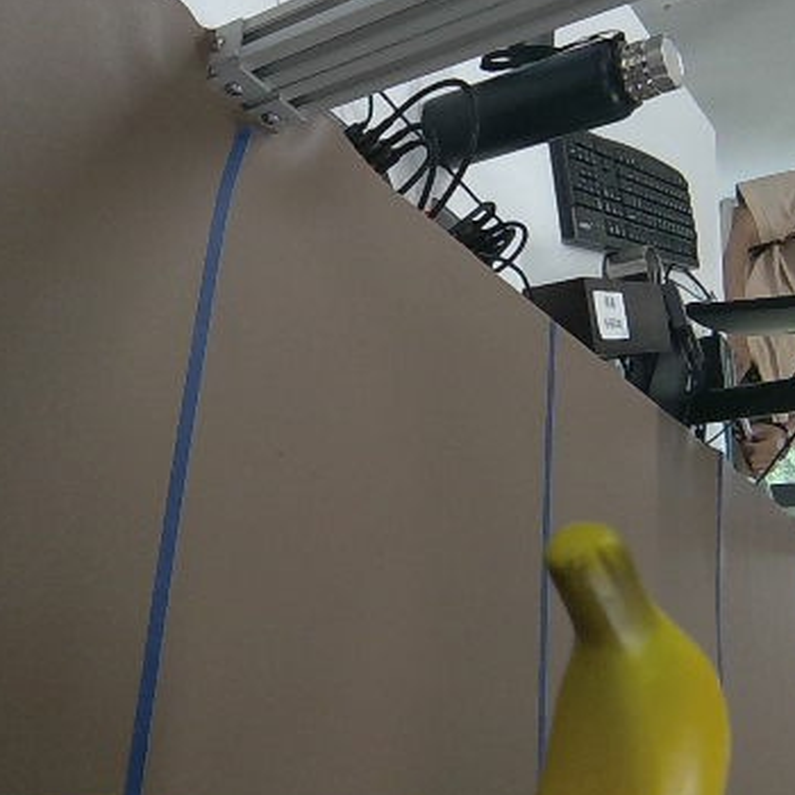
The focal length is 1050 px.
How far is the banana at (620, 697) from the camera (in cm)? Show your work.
Real size: about 3.3 cm
Edge pixels: (559, 692), (724, 708)
Size in pixels = sqrt((724 - 559)^2 + (708 - 692)^2) = 166 px
Distance from the camera = focal length * real size / size in pixels = 1050 * 3.3 / 166 = 20.9 cm
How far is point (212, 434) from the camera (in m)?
0.54
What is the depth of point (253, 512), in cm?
55.6
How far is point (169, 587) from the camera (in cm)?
50.1
